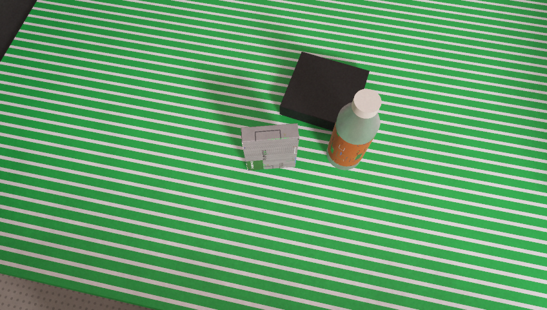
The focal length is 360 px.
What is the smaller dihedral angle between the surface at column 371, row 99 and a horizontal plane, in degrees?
0 deg
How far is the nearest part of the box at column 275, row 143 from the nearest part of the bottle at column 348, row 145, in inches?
1.9 inches
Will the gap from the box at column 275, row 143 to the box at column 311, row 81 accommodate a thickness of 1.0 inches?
yes
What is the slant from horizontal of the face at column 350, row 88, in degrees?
0 deg
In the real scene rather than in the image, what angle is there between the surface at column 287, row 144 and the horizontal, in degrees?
90 deg
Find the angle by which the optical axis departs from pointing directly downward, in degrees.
22 deg
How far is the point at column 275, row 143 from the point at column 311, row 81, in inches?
6.1 inches
